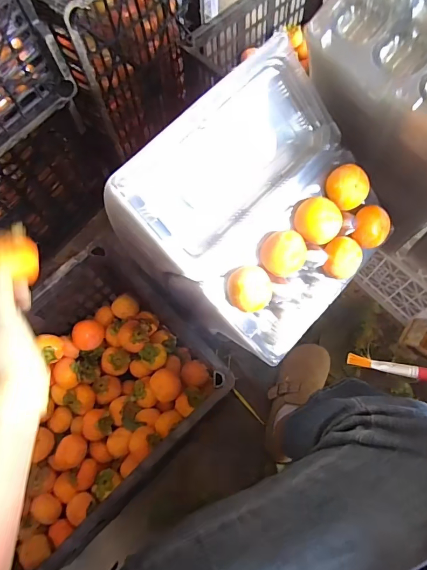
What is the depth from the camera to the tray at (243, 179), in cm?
43.2
